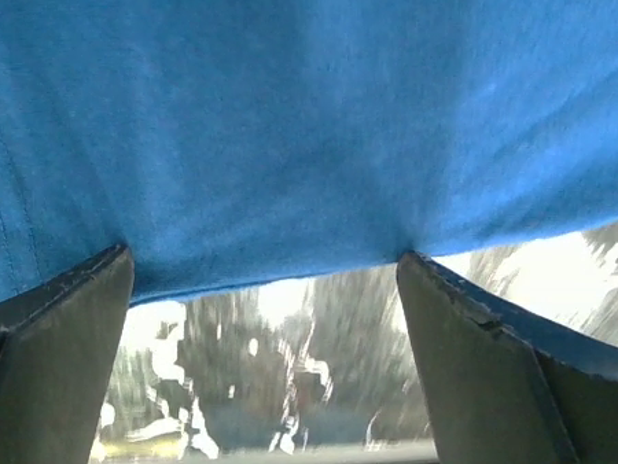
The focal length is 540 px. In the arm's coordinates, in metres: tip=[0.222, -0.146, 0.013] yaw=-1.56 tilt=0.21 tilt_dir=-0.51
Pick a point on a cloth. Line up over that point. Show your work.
Cloth: pixel (253, 70)
Spot straight below the gripper: (261, 260)
Offset right in the picture ≈ -0.001 m
Offset up in the picture ≈ 0.055 m
Picture right, in the arm's axes = (cos(yaw), sin(yaw)) = (cos(-1.56), sin(-1.56)) = (0.011, -1.000)
Picture up, in the arm's axes = (-sin(yaw), cos(yaw)) = (1.000, 0.011)
Move = offset right · picture right + offset up · picture up = -0.001 · (0.011, -1.000) + 0.055 · (1.000, 0.011) = (0.055, 0.002) m
New position = tip + move = (0.222, -0.146) + (0.055, 0.002) = (0.277, -0.144) m
Distance to move = √(0.055² + 0.002²) = 0.055 m
Lined up before the move (within 0.02 m)? 0.055 ≥ 0.02, so no
